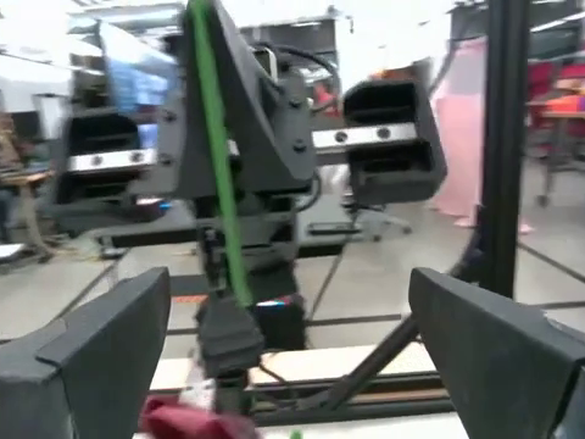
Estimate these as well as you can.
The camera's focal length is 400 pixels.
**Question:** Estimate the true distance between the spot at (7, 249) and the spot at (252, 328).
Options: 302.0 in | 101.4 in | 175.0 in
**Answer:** 175.0 in

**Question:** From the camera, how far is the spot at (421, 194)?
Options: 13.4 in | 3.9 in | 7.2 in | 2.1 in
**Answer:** 7.2 in

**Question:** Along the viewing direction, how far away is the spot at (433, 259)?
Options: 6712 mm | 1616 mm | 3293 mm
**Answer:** 3293 mm

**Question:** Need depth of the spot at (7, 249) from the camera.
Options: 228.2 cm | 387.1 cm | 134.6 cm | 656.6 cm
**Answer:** 387.1 cm

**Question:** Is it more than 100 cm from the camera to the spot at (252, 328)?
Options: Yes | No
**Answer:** No

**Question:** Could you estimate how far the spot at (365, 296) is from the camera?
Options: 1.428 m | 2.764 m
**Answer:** 2.764 m

